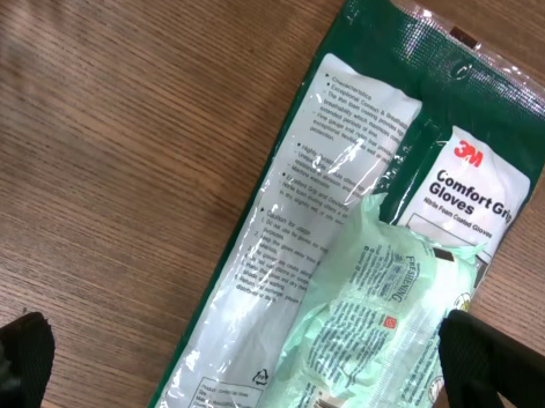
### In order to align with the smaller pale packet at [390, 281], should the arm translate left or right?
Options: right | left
right

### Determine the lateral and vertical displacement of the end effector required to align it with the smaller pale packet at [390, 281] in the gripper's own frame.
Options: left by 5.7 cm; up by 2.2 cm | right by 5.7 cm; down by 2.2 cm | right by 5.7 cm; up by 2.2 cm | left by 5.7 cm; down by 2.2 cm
right by 5.7 cm; down by 2.2 cm

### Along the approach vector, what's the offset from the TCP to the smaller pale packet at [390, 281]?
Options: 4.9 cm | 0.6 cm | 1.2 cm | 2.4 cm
4.9 cm

